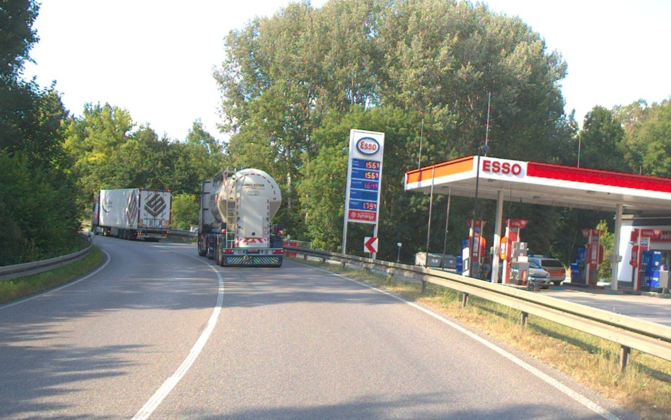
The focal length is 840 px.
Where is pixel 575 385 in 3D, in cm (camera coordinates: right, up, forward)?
(246, -172, 851)

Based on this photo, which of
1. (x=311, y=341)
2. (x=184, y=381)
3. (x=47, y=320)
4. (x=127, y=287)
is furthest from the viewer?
(x=127, y=287)

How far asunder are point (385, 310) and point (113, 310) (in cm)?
527

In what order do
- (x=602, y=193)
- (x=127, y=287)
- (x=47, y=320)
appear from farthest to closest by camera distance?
(x=602, y=193) → (x=127, y=287) → (x=47, y=320)

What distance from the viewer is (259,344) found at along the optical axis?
11.5 m

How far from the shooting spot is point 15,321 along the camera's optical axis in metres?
14.0

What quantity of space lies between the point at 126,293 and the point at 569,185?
79.9 ft

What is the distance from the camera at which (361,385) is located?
8491 millimetres

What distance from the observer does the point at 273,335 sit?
1251cm

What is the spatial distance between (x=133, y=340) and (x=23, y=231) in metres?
19.2

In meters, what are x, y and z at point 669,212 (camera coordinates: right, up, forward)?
(19.26, -0.11, 47.87)

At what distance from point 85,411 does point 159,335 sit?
5.15m

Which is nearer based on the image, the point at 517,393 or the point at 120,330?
the point at 517,393

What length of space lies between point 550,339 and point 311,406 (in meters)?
5.77

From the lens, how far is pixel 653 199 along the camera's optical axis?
43.1 metres

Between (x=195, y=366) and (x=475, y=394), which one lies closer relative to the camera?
(x=475, y=394)

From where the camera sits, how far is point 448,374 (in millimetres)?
9234

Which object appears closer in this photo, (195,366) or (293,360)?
(195,366)

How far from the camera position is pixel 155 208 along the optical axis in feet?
217

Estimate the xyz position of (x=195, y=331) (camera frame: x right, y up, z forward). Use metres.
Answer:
(-2.14, -1.76, 12.84)

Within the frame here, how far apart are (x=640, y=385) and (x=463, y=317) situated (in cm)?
674

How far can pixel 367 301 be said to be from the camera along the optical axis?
18.9m

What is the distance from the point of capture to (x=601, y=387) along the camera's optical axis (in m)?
8.37
